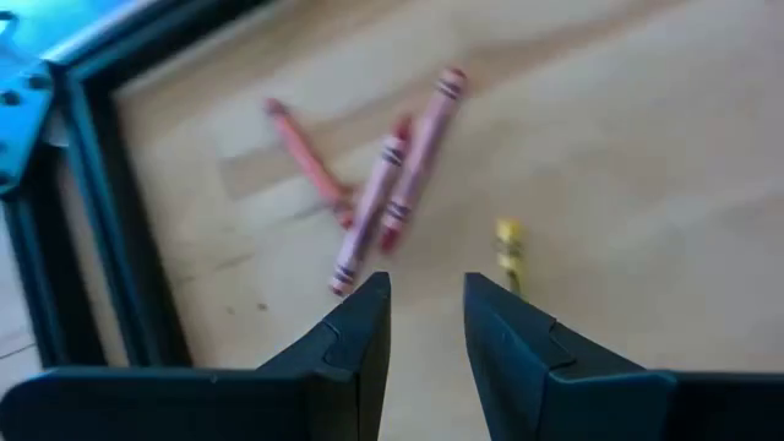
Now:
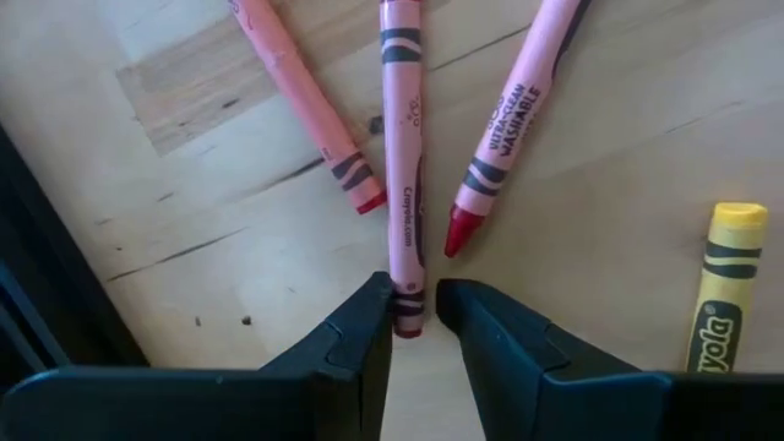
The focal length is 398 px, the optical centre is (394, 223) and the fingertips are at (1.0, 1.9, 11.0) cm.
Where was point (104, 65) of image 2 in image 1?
[211, 159]
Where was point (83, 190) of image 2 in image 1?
[180, 229]
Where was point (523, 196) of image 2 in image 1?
[418, 222]
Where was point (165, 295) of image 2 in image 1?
[212, 293]
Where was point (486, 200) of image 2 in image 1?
[400, 223]
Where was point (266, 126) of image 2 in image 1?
[293, 190]
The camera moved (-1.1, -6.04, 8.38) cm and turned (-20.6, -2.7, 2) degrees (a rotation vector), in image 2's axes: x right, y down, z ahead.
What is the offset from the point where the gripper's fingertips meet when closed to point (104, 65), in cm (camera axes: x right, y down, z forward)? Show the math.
In image 1: (211, 159)
Lens distortion: small
Corrected for the turn = (211, 159) rotated by (20.6, 2.7, -2) degrees = (206, 6)
Parallax in x = 206 - 104 = 102 px
Pixels from centre = 206 - 394 = -188 px
Depth = (focal length * move right - pixels from centre * move ahead) / parallax = (398 * (-1.1) - (-188) * 8.38) / 102 = (-437.8 - (-1575.44)) / 102 = 1137.64 / 102 = 11.2 cm
Right of the camera = (x - centre x) * depth / focal length = (104 - 394) * 11.2 / 398 = -8.2 cm
Down from the camera = (y - centre y) * depth / focal length = (65 - 223) * 11.2 / 398 = -4.4 cm
From the fingertips = (right, down, depth) - fingertips = (-8.2, -4.4, 11.2) - (1.0, 1.9, 11.0) = (-9.2, -6.3, 0.2) cm
Would closing now pinch that exact spot? no
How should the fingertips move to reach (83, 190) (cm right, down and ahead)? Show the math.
In image 1: (180, 229)
Lens distortion: small
Corrected for the turn = (180, 229) rotated by (20.6, 2.7, -2) degrees = (190, 90)
Parallax in x = 190 - 83 = 107 px
Pixels from centre = 190 - 394 = -204 px
Depth = (focal length * move right - pixels from centre * move ahead) / parallax = (398 * (-1.1) - (-204) * 8.38) / 107 = (-437.8 - (-1709.52)) / 107 = 1271.72 / 107 = 11.9 cm
Right of the camera = (x - centre x) * depth / focal length = (83 - 394) * 11.9 / 398 = -9.3 cm
Down from the camera = (y - centre y) * depth / focal length = (190 - 223) * 11.9 / 398 = -1.0 cm
From the fingertips = (right, down, depth) - fingertips = (-9.3, -1.0, 11.9) - (1.0, 1.9, 11.0) = (-10.3, -2.9, 0.9) cm
Would closing now pinch that exact spot? no
